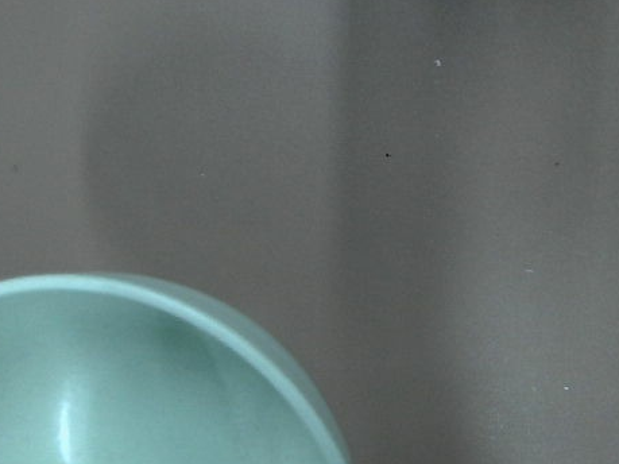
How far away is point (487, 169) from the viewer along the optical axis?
0.262m

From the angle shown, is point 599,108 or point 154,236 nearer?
point 599,108

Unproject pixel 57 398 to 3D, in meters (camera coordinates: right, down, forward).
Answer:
(-0.082, 0.054, 0.204)

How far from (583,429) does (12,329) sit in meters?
0.227

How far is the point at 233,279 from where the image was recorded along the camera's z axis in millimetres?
290

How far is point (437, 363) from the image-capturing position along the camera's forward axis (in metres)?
0.276

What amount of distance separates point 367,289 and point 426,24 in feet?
0.382

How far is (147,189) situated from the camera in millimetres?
293

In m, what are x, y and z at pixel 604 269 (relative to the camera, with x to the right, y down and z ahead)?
(0.121, 0.015, 0.258)

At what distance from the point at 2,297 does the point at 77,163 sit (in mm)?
119

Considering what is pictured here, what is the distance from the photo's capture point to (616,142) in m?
0.250

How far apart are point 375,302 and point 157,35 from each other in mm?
157

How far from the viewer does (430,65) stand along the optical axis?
0.260 m

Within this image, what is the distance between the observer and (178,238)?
0.293 metres

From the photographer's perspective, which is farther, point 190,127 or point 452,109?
point 190,127

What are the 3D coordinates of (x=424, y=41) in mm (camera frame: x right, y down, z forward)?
(48, -80, 260)

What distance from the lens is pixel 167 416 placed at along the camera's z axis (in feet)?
0.678

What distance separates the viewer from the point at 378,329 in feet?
0.917

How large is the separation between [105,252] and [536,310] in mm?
198

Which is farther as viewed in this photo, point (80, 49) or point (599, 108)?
point (80, 49)

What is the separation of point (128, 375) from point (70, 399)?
20 mm
